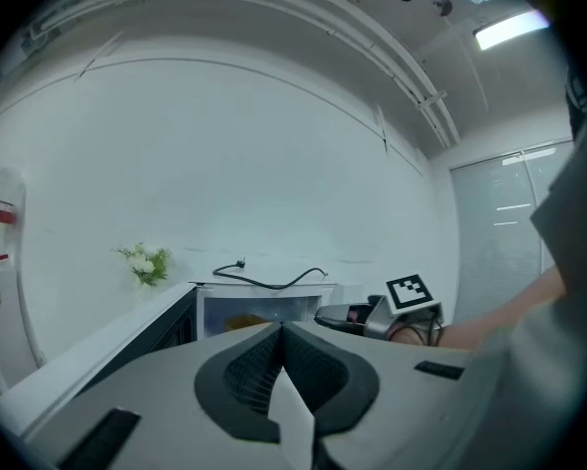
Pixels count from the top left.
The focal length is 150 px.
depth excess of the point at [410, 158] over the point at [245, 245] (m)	0.929
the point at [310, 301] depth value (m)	0.409
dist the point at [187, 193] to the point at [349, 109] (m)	1.451
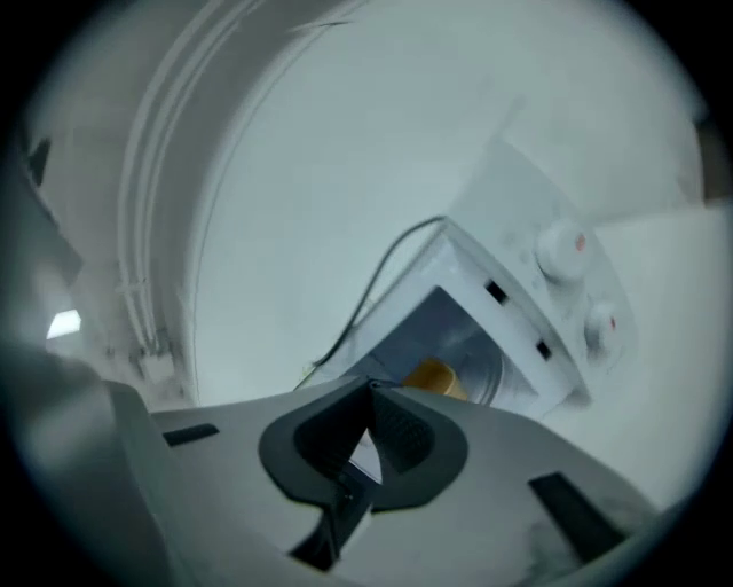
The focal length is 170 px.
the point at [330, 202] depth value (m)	0.552
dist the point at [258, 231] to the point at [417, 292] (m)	0.846
